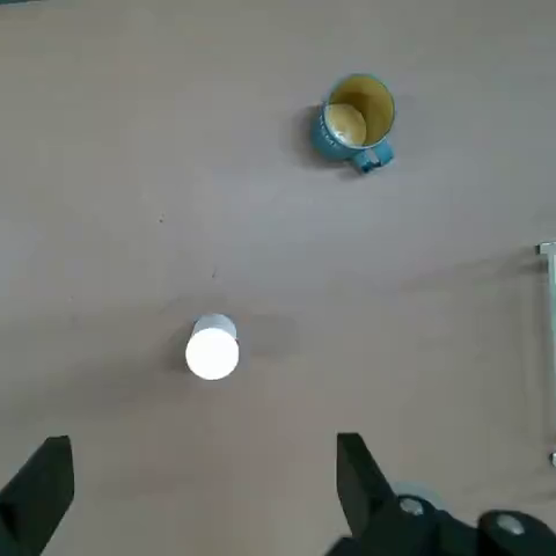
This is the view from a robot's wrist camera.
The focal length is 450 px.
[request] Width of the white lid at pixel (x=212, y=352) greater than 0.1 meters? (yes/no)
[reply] No
